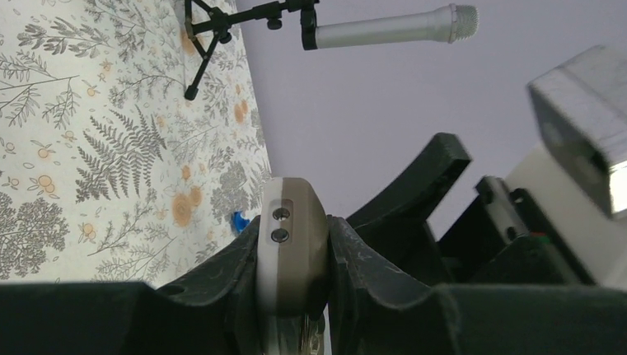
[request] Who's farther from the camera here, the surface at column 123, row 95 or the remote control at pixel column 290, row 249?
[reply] The surface at column 123, row 95 sits farther back.
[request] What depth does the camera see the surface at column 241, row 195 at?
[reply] About 67.2 cm from the camera.
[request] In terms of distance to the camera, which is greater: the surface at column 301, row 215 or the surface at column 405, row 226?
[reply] Farther: the surface at column 405, row 226
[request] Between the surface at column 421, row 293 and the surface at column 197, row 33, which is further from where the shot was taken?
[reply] The surface at column 197, row 33 is further away.
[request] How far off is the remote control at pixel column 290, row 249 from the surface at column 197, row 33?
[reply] Looks like 53.3 cm.
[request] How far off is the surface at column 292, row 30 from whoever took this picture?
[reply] Roughly 77.6 cm.
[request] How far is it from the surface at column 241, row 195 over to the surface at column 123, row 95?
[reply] Roughly 31.1 cm.
